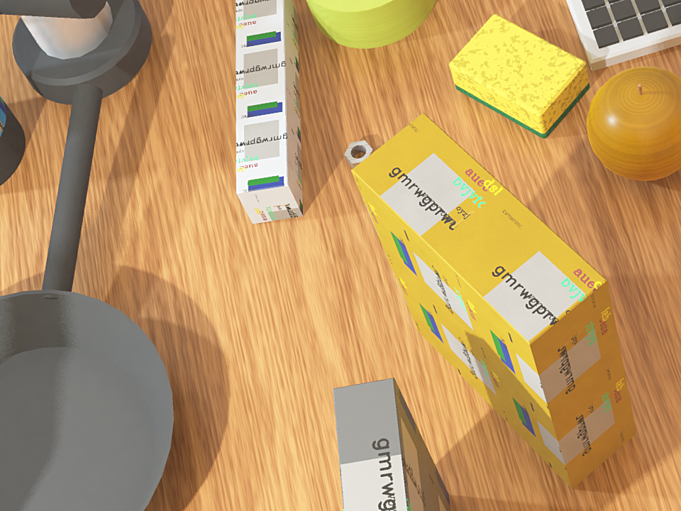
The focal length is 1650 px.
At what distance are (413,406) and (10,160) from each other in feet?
1.33

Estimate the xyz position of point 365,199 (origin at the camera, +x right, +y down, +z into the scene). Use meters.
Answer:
(0.016, -0.035, 1.024)

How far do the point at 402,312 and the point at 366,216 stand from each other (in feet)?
0.29

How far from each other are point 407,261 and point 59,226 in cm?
31.8

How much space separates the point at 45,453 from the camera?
1200 millimetres

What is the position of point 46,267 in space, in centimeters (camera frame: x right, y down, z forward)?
(-21.9, 0.9, 123.0)

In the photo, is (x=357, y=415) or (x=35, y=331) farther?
(x=35, y=331)

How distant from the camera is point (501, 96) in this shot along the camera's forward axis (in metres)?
1.23

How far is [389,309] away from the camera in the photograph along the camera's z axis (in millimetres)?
1198

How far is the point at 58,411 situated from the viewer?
1215mm

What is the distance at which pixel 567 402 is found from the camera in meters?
1.00

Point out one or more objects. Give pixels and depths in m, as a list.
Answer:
- sponge [520,75]: 1.232 m

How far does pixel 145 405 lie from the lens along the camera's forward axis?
47.26 inches

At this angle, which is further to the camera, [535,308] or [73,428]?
[73,428]

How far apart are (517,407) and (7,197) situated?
487 mm

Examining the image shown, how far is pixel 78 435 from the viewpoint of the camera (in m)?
1.20

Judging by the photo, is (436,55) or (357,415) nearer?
(357,415)

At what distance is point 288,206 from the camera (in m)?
1.24
